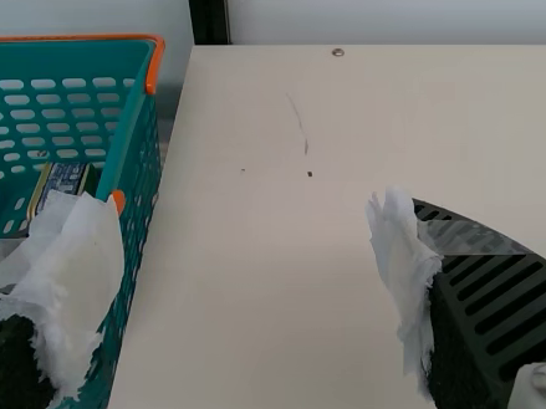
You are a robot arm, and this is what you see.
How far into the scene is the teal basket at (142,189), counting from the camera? 0.372 meters
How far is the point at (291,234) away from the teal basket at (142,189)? 0.119 meters
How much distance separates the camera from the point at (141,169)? 0.371 meters
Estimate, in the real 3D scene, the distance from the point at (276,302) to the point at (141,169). 0.144 meters
